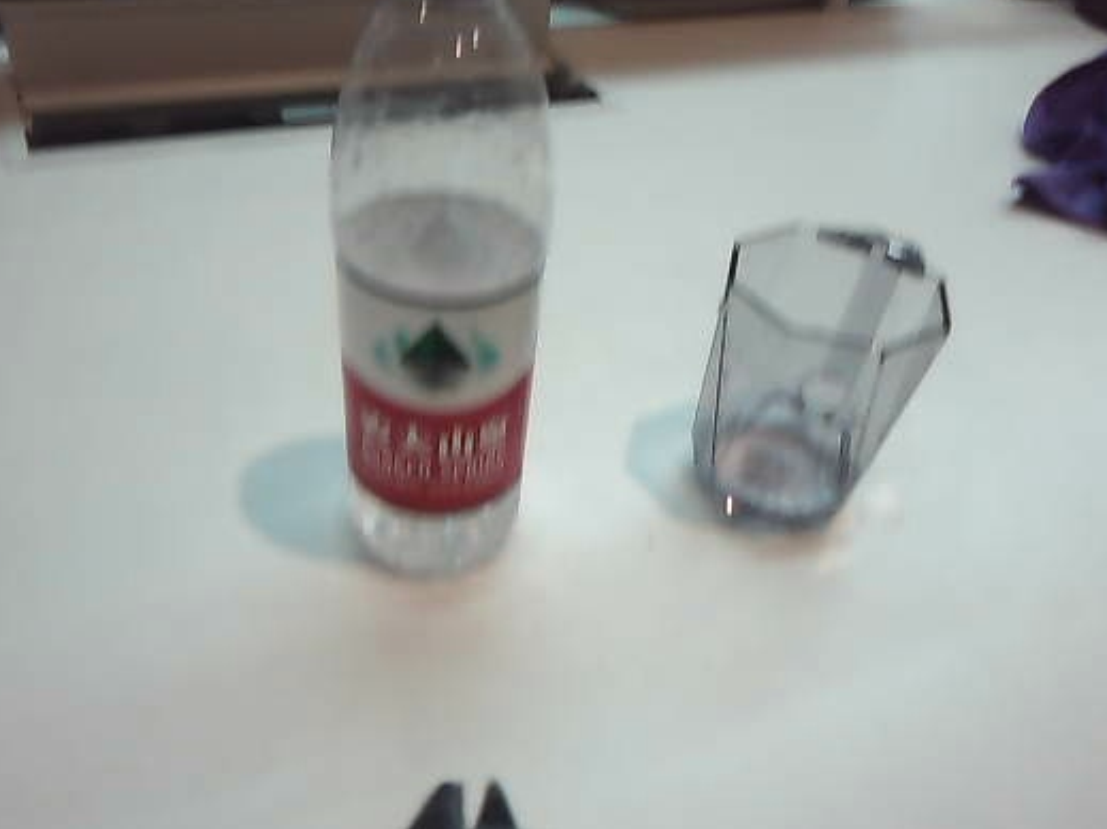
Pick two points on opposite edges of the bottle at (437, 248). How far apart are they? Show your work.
Physical size ~ 5.9 cm
Endpoints: (333, 248), (544, 248)
Size in pixels = 544 - 333 = 211 px
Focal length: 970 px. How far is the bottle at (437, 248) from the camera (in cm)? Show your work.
Distance = focal length * physical size / size in pixels = 970 * 5.9 / 211 = 27.1 cm
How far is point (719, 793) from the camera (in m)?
0.30
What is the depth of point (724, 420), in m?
0.37
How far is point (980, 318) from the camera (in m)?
0.53
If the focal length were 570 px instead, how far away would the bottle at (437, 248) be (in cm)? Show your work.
Distance = focal length * physical size / size in pixels = 570 * 5.9 / 211 = 15.9 cm
